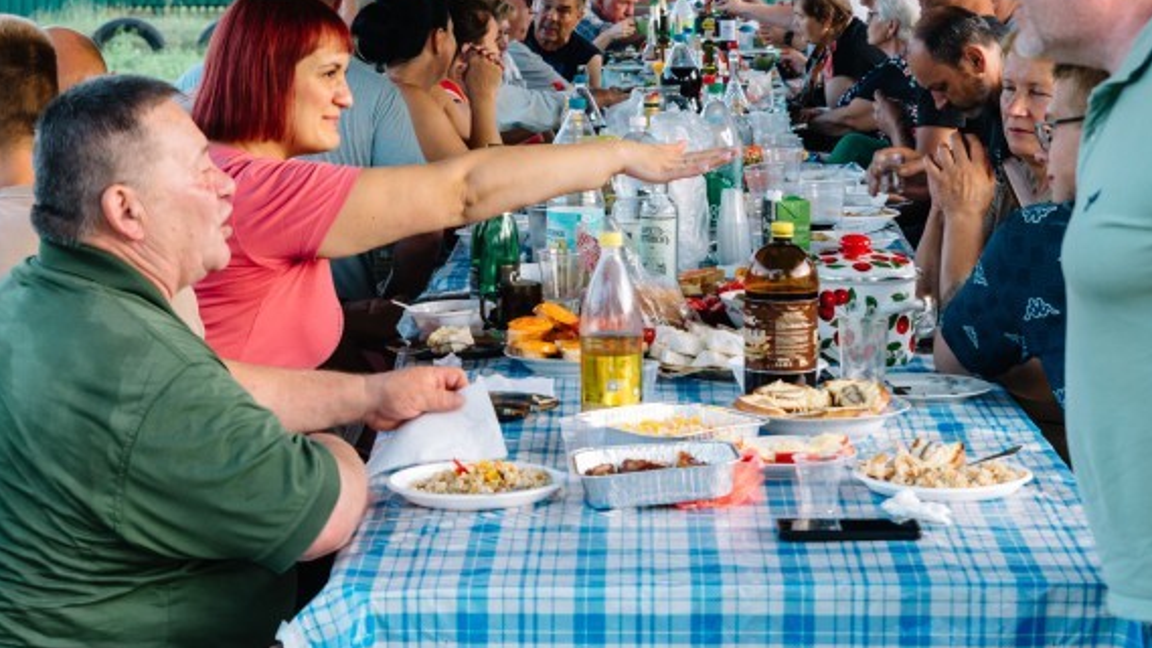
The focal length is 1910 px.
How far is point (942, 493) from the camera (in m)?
2.373
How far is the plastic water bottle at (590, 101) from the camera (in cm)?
737.1
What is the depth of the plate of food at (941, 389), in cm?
303.1
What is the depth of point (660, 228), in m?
3.746
